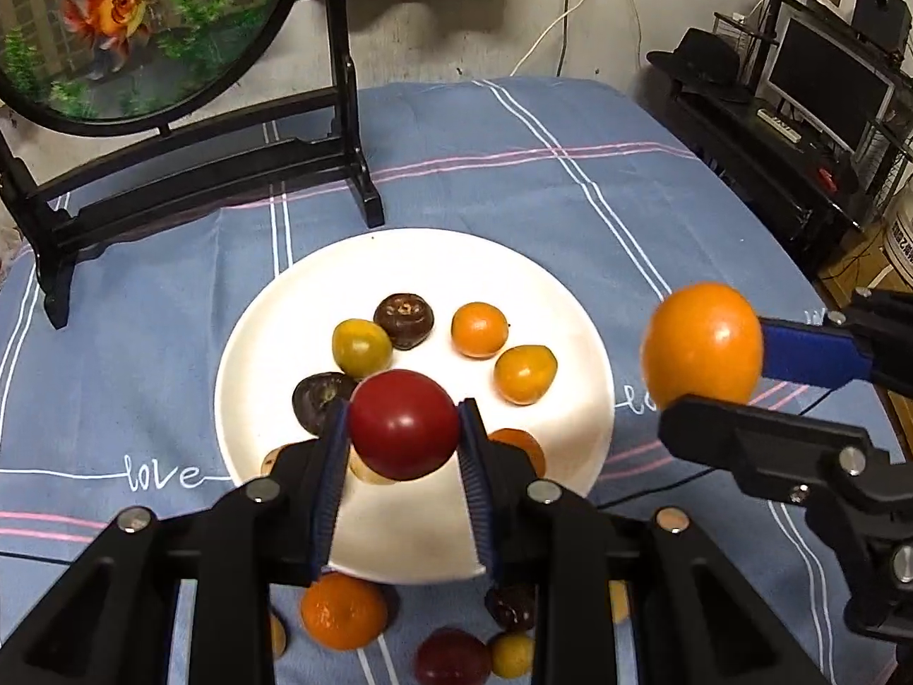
Towing the red fruit at 454,661 and the glossy dark-red round fruit at 402,419 away from the lens together, is the red fruit at 454,661 the trailing one?
Answer: no
Would a line sliding down from the top of the photo reach the red fruit at 454,661 before the glossy dark-red round fruit at 402,419?
Answer: no
